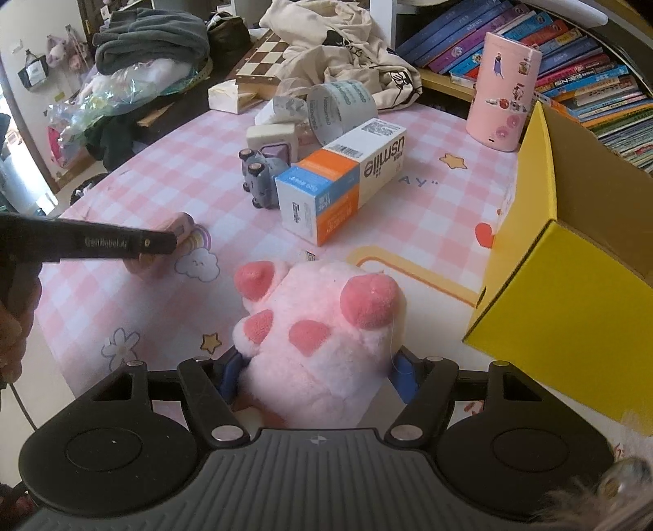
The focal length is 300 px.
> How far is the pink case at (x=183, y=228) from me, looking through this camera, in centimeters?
Around 25.0cm.
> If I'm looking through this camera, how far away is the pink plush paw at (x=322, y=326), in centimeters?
Its depth is about 10.5cm.
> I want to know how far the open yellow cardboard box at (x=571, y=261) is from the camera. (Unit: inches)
Looks like 4.0in.
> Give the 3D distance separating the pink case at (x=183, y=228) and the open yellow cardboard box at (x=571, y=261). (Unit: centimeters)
My estimate is 27.8cm.
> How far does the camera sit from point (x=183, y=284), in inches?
Roughly 9.1in.
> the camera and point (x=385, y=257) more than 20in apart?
no
